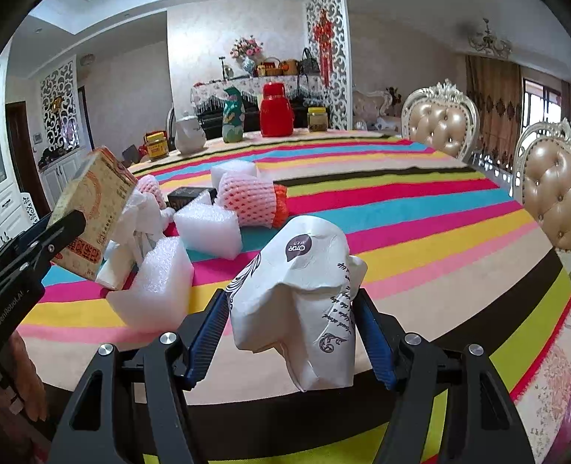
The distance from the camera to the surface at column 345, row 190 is 398mm.
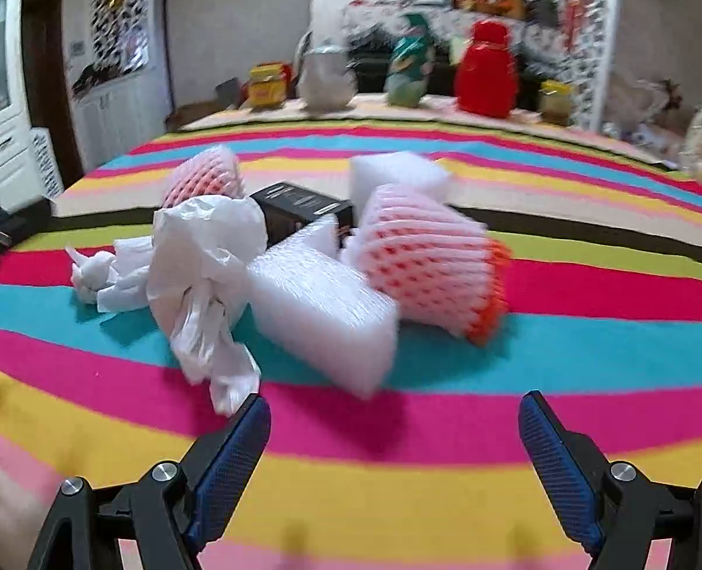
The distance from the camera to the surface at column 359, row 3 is 1893mm.
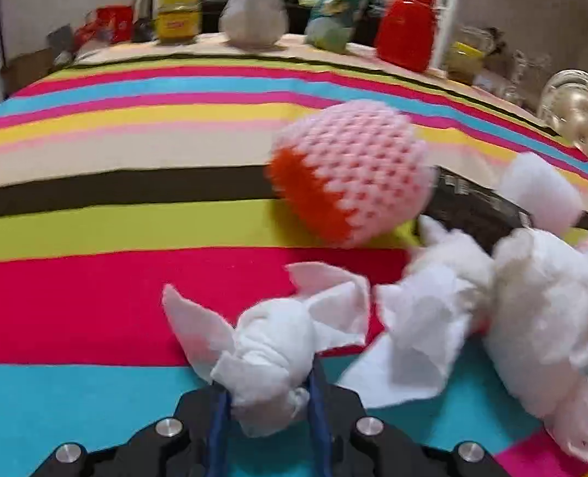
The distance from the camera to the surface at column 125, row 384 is 112mm.
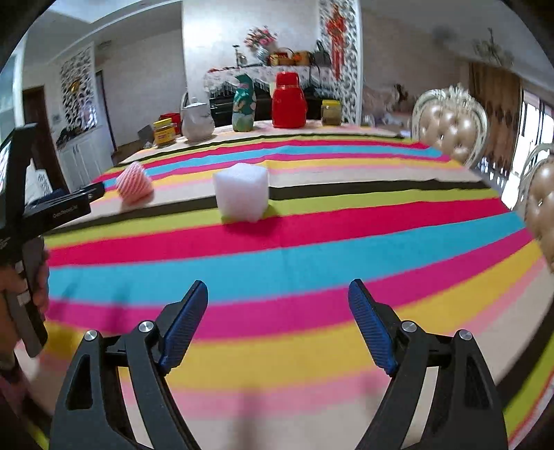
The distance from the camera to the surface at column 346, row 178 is 396mm.
